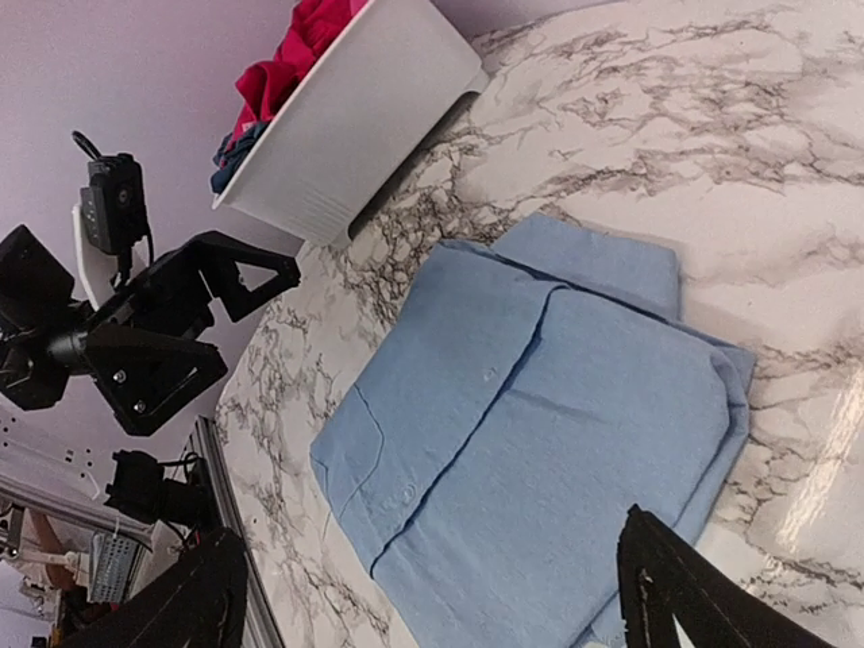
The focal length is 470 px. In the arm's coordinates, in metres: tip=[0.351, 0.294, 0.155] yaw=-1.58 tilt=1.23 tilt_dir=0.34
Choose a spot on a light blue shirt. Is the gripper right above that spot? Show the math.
Light blue shirt: pixel (537, 397)
Spot straight below the gripper: (648, 565)
Error right in the image ≈ -0.035 m
Error up in the image ≈ 0.097 m
Image right, in the arm's axes = (cos(yaw), sin(yaw)) = (cos(-1.58), sin(-1.58)) = (-0.009, -1.000)
Image up, in the arm's axes = (-sin(yaw), cos(yaw)) = (1.000, -0.009)
Move = error right × image right + error up × image up = -0.035 × (-0.009, -1.000) + 0.097 × (1.000, -0.009) = (0.097, 0.034) m
New position = tip + move = (0.351, 0.294) + (0.097, 0.034) = (0.448, 0.328) m
Length of the move = √(0.097² + 0.034²) = 0.103 m
Lined up (within 0.02 m)? 0.103 ≥ 0.02, so no
